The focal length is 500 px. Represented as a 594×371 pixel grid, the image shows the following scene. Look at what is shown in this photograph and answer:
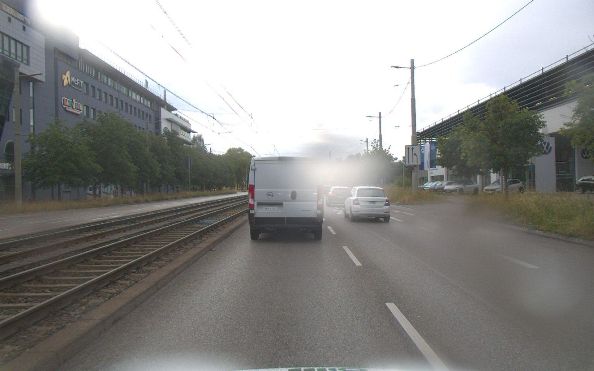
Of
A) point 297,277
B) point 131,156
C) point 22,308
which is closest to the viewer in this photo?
point 22,308

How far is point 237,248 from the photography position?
12112 millimetres

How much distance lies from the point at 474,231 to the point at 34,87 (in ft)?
209

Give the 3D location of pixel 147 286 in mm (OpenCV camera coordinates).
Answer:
(-2109, 1357, 6832)

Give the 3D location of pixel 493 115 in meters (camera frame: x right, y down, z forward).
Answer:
(9.11, -3.02, 23.74)

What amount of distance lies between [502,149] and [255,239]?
14.0 m

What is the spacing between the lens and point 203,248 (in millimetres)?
10960

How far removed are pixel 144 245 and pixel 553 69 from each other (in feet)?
172

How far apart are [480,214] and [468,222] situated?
2.06 meters

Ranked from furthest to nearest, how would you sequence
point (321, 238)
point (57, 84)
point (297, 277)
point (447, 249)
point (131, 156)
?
point (57, 84), point (131, 156), point (321, 238), point (447, 249), point (297, 277)

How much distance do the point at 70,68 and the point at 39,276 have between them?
74437mm

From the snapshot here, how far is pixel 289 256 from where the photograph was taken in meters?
10.7

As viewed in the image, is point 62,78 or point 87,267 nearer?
point 87,267

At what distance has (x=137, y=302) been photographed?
20.2ft

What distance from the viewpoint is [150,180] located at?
2611 inches

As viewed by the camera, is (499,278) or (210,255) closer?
(499,278)

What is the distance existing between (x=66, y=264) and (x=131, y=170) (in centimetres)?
5141

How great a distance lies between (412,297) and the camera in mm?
6845

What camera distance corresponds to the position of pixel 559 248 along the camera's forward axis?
12385 mm

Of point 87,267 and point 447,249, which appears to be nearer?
point 87,267

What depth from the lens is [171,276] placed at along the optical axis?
7.86 meters

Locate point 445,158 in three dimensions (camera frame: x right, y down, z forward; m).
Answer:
(16.23, -2.63, 56.51)

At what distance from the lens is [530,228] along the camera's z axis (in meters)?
17.0
